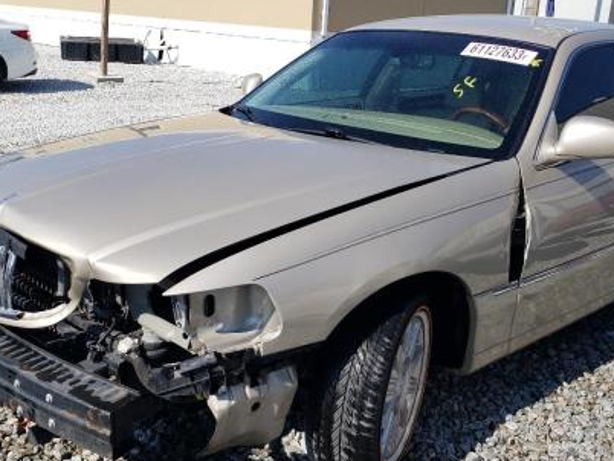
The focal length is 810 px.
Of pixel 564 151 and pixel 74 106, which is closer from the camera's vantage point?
pixel 564 151

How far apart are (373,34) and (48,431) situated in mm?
2640

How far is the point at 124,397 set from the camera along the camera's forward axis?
2393 mm

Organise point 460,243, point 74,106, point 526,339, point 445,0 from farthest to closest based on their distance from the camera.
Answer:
point 445,0, point 74,106, point 526,339, point 460,243

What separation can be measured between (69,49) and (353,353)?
18007 mm

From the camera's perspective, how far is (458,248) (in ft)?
9.76

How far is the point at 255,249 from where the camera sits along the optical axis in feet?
8.22

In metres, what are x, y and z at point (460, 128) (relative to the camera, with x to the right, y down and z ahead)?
(0.67, -0.44, 3.51)

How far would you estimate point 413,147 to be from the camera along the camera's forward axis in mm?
3403

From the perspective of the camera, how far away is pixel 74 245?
2.57 m

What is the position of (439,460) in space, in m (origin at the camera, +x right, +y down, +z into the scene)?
(0.54, 0.94, 3.26)

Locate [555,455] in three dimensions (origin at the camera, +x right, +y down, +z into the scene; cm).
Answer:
(105, 95, 334)

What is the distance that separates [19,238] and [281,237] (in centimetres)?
87

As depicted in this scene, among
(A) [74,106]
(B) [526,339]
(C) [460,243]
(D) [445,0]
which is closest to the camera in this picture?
(C) [460,243]

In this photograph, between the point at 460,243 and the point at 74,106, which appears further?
the point at 74,106

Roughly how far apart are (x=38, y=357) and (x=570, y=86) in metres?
2.52

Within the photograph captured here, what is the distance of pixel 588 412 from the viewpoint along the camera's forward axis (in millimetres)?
3701

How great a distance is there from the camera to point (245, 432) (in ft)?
8.37

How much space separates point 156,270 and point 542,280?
1785 mm

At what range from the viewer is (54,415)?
2.49m

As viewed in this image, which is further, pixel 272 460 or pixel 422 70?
pixel 422 70

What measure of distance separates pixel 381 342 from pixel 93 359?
3.09 feet

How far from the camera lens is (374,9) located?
1928 centimetres
